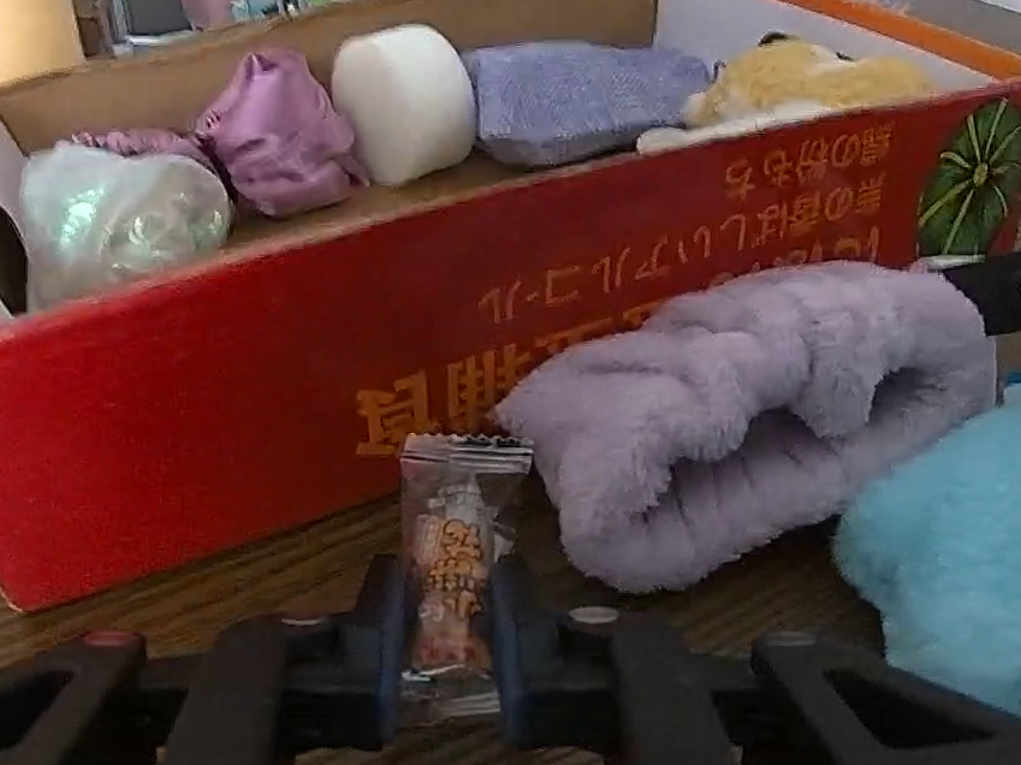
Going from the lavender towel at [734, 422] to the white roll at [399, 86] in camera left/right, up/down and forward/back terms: 2.8 in to the left, 4.4 in up and 6.3 in forward.
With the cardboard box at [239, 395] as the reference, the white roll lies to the right in the picture.
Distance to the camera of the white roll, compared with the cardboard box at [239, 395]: farther.
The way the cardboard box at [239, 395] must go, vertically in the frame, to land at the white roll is up.
